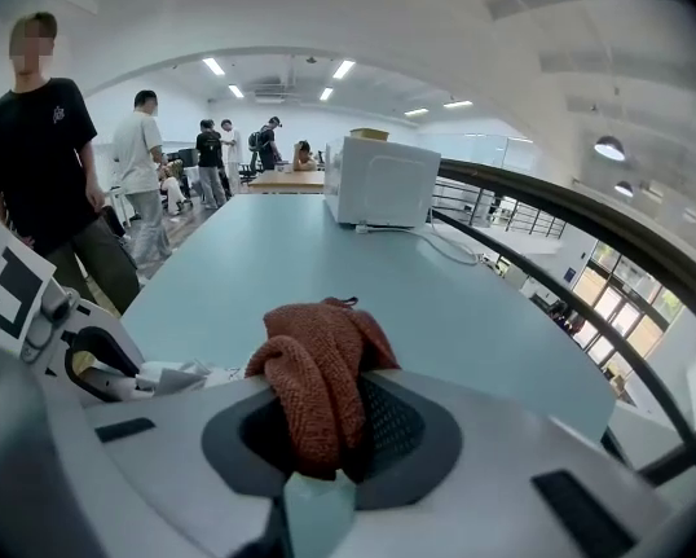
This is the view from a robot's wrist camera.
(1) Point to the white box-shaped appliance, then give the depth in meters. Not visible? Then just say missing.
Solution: (382, 181), 0.5 metres
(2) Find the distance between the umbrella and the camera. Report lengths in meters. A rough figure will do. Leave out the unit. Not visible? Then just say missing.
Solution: missing
